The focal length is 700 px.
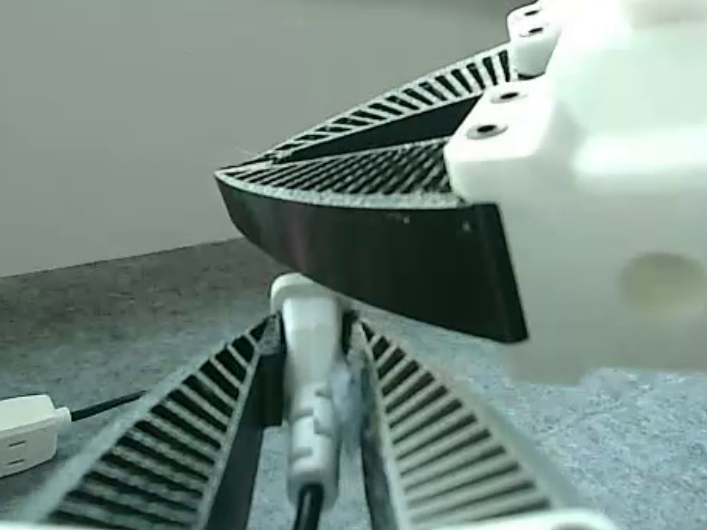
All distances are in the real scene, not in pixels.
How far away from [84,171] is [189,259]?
114 millimetres

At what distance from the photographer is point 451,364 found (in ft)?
1.527

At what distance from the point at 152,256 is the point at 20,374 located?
18.9 centimetres

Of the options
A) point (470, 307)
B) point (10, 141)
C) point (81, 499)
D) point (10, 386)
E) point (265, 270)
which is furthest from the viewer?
point (265, 270)

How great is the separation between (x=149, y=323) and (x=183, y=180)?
0.134 meters

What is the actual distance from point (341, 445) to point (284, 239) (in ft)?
0.132

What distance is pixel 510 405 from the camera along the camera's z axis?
42.4 cm

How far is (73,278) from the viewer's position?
0.494 metres

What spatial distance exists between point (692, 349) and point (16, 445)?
0.925ft

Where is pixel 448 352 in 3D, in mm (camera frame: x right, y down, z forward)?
(65, 59, 482)

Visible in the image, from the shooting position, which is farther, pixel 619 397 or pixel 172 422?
pixel 619 397

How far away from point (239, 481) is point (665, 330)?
6.5 cm

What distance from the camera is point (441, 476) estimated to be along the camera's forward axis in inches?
3.52

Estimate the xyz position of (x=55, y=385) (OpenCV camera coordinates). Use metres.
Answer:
(-0.158, 0.063, 0.371)

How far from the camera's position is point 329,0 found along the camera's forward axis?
1.823 feet

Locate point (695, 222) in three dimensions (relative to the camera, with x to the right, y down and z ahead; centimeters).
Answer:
(4.5, -0.6, 9.5)

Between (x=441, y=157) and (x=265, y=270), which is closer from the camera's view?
(x=441, y=157)

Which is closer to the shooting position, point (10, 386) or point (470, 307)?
point (470, 307)

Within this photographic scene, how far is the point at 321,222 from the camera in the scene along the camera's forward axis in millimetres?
124

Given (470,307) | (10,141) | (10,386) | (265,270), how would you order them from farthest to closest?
1. (265,270)
2. (10,141)
3. (10,386)
4. (470,307)

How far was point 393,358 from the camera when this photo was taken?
114 mm

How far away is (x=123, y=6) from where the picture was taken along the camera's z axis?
454 millimetres

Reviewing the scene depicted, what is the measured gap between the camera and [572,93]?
0.351 feet
